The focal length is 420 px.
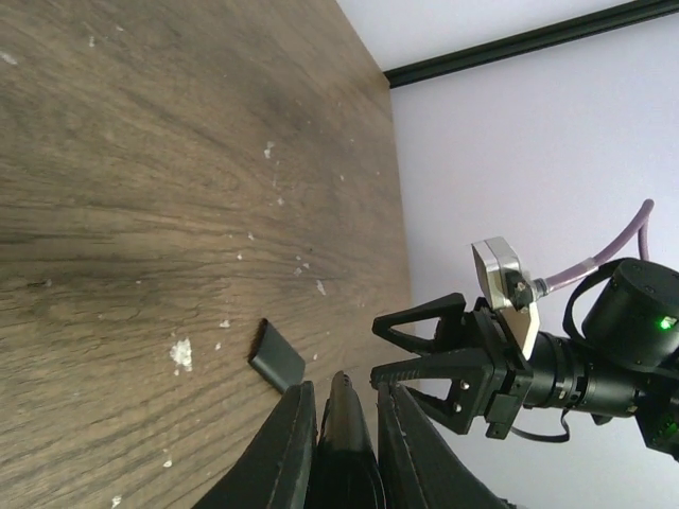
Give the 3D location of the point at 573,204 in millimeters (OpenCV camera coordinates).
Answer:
(421, -99, 757)

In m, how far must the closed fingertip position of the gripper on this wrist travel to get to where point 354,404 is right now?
0.016

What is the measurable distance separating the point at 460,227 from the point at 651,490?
55.7 centimetres

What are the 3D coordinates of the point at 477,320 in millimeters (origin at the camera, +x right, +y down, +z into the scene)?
(103, 48, 319)

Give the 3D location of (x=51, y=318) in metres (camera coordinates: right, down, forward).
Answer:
(-0.126, 0.026, 0.177)

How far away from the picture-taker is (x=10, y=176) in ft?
0.552

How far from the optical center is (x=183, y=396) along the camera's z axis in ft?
0.791

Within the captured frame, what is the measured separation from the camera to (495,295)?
0.940ft

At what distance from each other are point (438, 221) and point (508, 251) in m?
0.564

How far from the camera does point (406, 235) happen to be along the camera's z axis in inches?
33.98

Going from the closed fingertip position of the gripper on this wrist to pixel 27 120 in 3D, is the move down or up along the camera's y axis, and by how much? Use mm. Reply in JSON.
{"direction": "up", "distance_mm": 94}

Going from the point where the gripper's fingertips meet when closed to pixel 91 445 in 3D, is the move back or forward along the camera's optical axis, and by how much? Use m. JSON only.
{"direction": "forward", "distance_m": 0.092}

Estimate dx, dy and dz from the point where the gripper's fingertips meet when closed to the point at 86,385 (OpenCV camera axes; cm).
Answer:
(-11.8, 2.4, 9.3)

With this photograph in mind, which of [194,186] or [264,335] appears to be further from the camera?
[264,335]

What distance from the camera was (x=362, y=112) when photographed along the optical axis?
0.649m

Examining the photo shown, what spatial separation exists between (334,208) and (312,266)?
4.07 inches

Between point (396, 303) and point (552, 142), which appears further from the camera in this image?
point (552, 142)

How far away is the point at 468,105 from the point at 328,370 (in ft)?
2.121

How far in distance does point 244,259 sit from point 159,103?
0.121 meters

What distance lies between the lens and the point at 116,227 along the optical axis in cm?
21.3

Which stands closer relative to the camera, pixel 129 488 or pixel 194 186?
pixel 129 488

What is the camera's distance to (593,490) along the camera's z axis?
734 mm

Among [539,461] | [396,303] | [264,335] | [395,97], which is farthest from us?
[395,97]

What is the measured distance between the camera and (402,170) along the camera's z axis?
0.875 meters

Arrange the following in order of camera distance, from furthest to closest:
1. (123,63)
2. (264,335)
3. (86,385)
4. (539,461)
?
(539,461), (264,335), (123,63), (86,385)

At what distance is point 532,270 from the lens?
775mm

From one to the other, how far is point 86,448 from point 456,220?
0.747m
